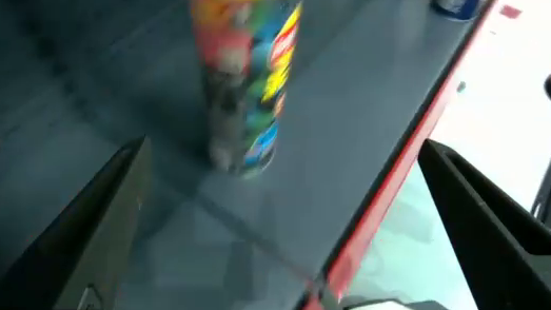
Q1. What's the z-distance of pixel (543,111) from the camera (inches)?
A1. 63.8 in

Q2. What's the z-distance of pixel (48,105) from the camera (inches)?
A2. 12.7 in

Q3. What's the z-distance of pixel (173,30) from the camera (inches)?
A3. 16.6 in

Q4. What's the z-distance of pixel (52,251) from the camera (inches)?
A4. 3.0 in

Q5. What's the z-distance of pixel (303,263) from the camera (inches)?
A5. 12.0 in

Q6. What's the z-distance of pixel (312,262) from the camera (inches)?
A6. 12.1 in

